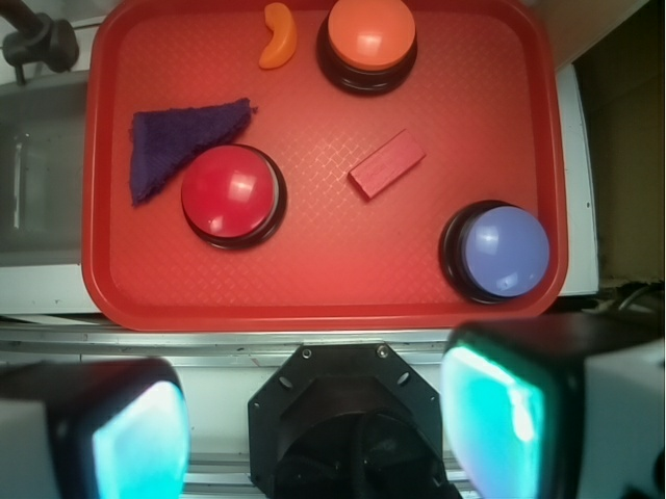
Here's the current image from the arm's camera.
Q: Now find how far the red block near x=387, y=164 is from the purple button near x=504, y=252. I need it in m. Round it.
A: Estimated: 0.11 m.
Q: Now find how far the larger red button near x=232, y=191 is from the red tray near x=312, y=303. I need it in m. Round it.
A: Estimated: 0.11 m.
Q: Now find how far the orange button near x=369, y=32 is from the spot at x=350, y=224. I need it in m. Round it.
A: Estimated: 0.15 m.
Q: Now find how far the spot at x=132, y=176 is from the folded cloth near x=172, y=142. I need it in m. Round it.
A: Estimated: 0.04 m.
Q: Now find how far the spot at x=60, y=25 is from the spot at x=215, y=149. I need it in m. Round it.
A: Estimated: 0.19 m.
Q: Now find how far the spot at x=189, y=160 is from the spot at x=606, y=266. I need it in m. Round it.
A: Estimated: 0.38 m.
